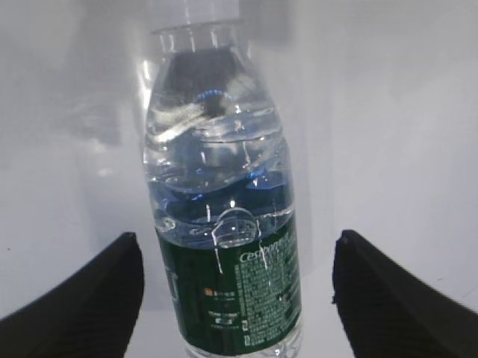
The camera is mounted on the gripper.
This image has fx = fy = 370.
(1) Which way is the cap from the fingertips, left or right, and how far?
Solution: Left 2.7 cm.
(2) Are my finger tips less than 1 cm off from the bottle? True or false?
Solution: False.
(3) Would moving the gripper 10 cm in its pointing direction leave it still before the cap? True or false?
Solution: False.
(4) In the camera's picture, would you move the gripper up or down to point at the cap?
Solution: Up.
